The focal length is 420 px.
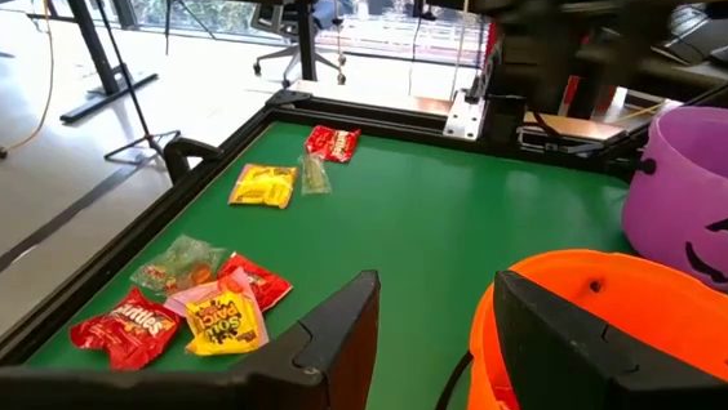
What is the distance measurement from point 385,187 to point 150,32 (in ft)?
12.71

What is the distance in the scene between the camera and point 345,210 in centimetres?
50.5

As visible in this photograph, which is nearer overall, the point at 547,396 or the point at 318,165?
the point at 547,396

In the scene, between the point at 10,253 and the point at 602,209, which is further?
the point at 10,253

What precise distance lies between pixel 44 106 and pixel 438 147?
9.552ft

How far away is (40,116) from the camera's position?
8.302 ft

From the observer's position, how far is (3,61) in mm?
3136

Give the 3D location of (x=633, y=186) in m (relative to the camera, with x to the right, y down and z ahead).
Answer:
(0.288, -0.020, 0.431)

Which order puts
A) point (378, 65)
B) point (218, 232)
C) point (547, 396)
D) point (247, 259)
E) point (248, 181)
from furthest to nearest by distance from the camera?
point (378, 65) → point (248, 181) → point (218, 232) → point (247, 259) → point (547, 396)

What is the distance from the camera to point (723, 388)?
3.7 centimetres

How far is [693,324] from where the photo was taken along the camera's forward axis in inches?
9.54

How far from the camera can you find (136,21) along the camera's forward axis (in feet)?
11.70

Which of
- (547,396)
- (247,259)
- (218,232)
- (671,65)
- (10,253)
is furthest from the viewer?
(10,253)

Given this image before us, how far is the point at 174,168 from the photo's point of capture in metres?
0.58

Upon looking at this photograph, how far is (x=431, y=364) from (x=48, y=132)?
9.110ft

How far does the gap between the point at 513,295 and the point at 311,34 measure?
7.525 ft

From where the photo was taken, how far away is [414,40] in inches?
127.30

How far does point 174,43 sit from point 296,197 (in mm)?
3605

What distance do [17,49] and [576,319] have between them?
14.248ft

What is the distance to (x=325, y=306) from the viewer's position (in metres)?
0.08

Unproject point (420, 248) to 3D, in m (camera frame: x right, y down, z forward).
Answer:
(0.062, 0.047, 0.454)

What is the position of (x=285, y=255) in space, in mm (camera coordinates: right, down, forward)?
(-82, 54, 445)
